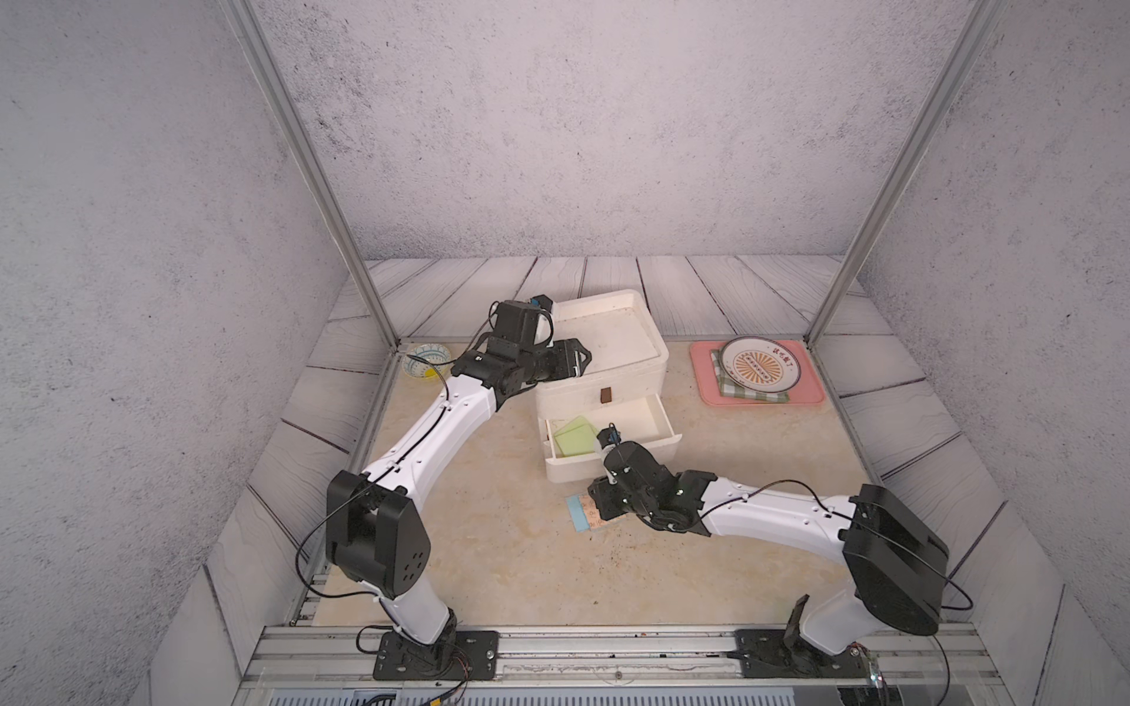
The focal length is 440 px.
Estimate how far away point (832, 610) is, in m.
0.570
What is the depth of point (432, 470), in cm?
49.8
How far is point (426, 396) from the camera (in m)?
1.121
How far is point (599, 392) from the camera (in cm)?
85.7
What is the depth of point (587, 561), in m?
0.852
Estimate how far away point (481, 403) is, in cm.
56.3
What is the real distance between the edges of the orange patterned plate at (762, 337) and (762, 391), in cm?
16.6
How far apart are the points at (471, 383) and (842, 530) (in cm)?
45.3
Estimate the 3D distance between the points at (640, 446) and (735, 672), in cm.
42.7
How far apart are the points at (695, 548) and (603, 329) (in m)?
0.474
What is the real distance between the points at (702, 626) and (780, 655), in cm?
12.8
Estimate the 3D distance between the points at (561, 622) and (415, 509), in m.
0.462
